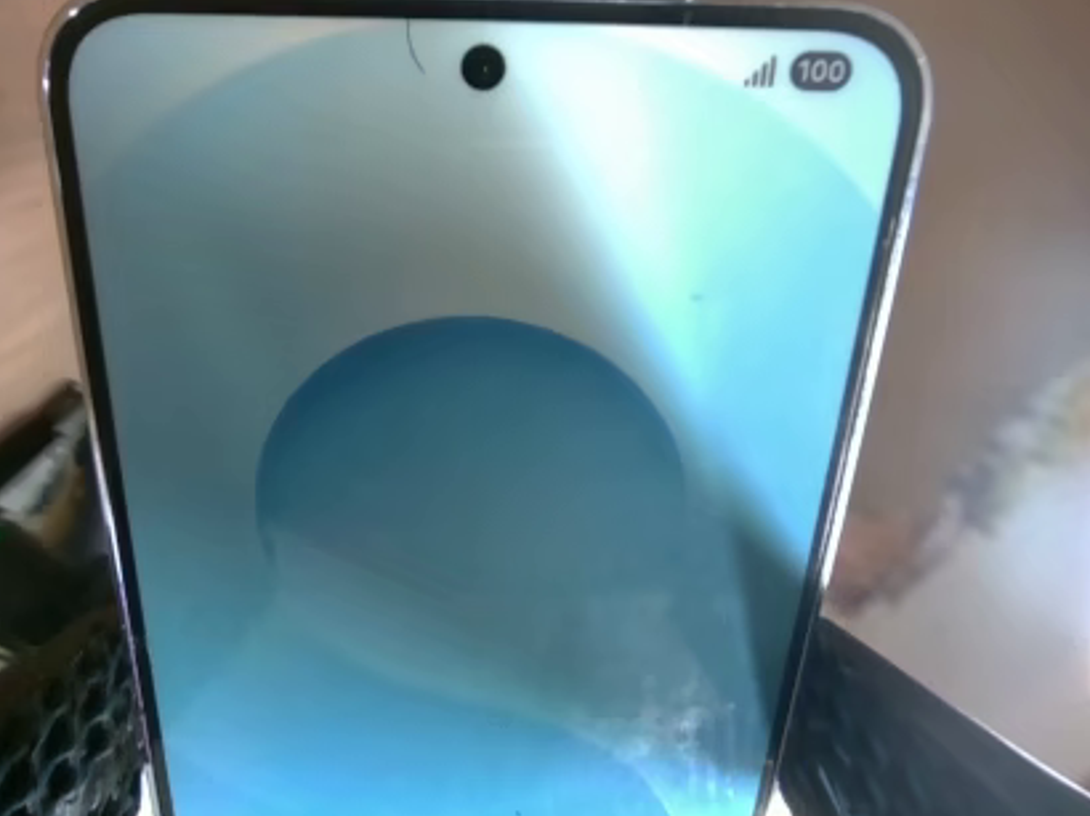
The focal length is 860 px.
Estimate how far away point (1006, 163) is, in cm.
79.4
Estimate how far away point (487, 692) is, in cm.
8.8
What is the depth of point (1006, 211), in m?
0.813
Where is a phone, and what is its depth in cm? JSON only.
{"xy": [482, 229], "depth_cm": 7.1}
